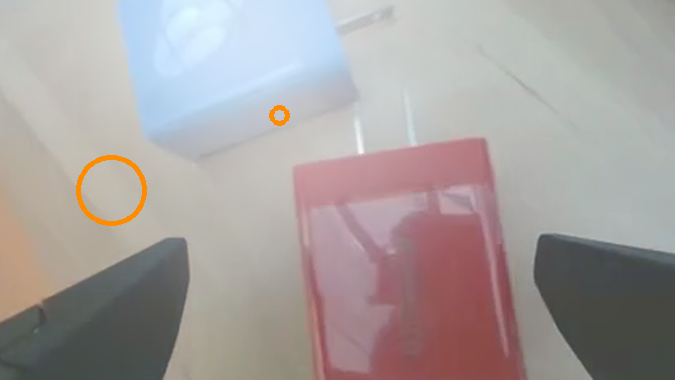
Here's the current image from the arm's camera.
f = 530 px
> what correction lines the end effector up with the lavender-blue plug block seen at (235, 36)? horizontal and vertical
left by 1.2 inches, then up by 1.6 inches
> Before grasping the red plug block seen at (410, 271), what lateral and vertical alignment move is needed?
right by 0.4 inches, then down by 0.2 inches
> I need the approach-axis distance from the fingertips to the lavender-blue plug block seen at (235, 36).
1.6 inches
